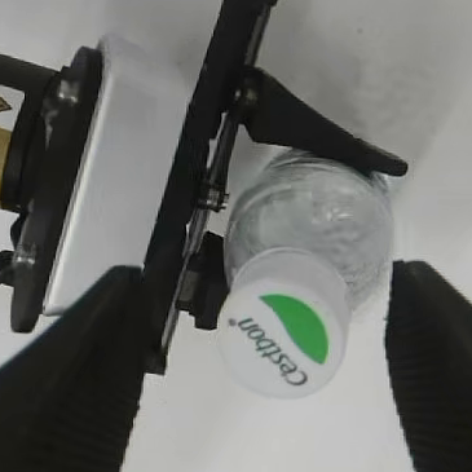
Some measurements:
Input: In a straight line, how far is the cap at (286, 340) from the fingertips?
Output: The cap at (286, 340) is 1.5 in away.
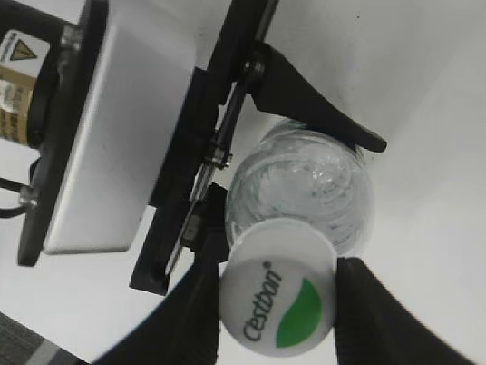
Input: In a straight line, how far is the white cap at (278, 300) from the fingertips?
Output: The white cap at (278, 300) is 0.2 in away.
